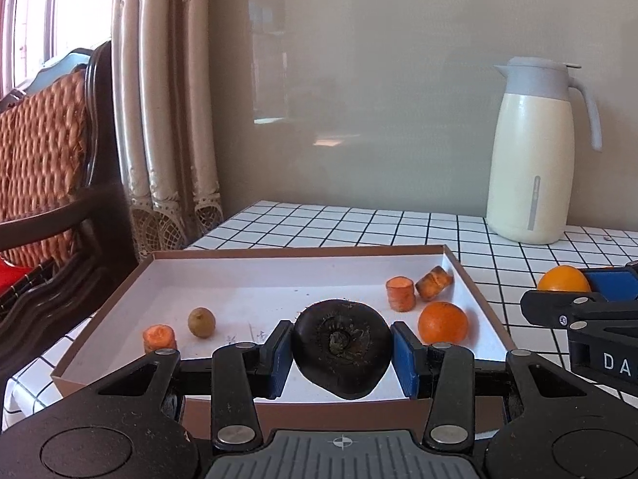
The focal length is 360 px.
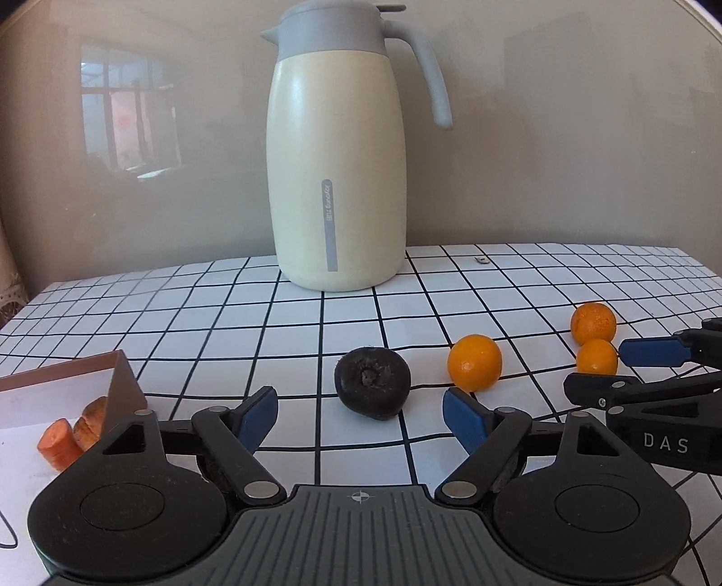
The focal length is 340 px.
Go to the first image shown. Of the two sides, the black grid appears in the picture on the right.
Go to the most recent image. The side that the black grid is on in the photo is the left.
